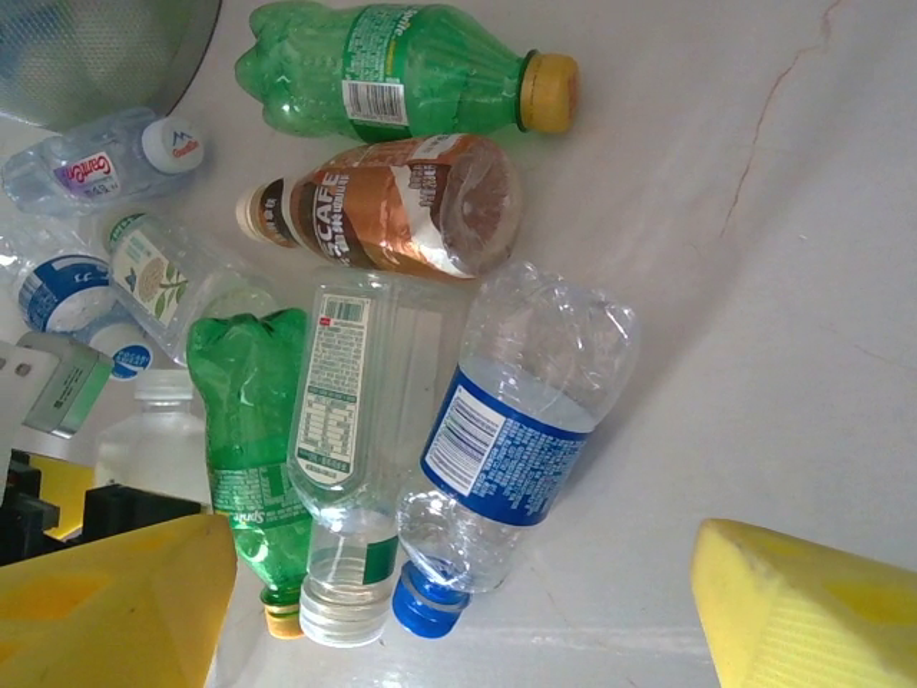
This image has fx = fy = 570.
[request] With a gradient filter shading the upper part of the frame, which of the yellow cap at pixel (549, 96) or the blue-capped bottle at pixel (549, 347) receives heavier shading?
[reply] The yellow cap.
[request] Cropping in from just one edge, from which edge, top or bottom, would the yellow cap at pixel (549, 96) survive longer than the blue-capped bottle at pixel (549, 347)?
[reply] Bottom.
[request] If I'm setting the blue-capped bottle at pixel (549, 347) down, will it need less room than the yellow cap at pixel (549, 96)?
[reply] No.
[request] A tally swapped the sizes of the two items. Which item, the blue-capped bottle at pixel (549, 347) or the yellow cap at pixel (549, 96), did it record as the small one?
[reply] The blue-capped bottle.
